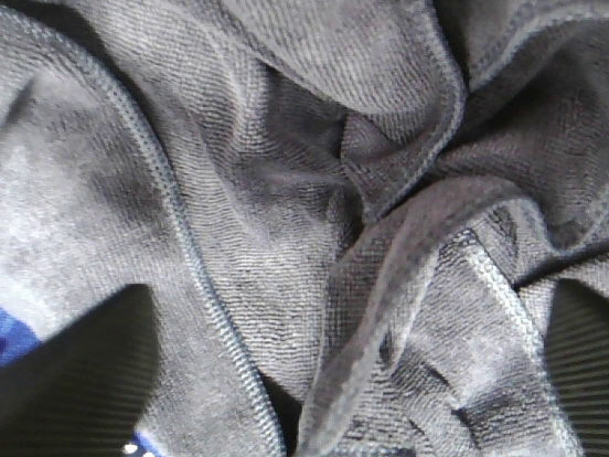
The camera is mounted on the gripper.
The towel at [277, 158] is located 5.8 centimeters from the end effector's fingertips.
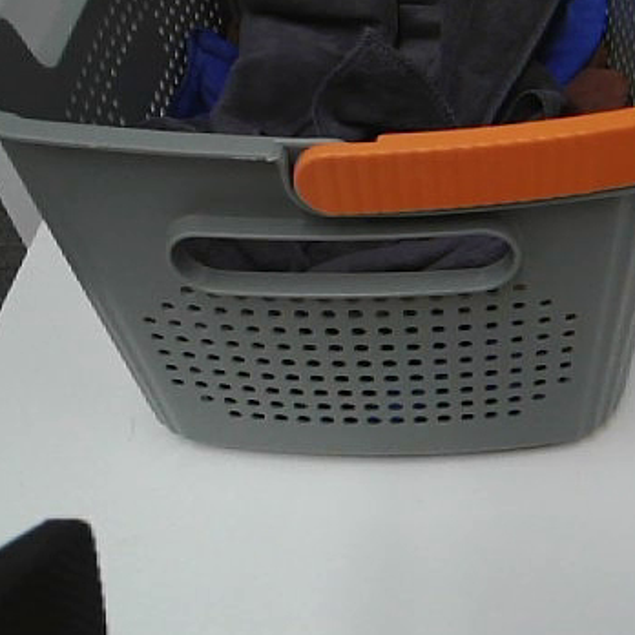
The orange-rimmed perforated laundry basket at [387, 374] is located 24.6 centimeters from the end effector's fingertips.
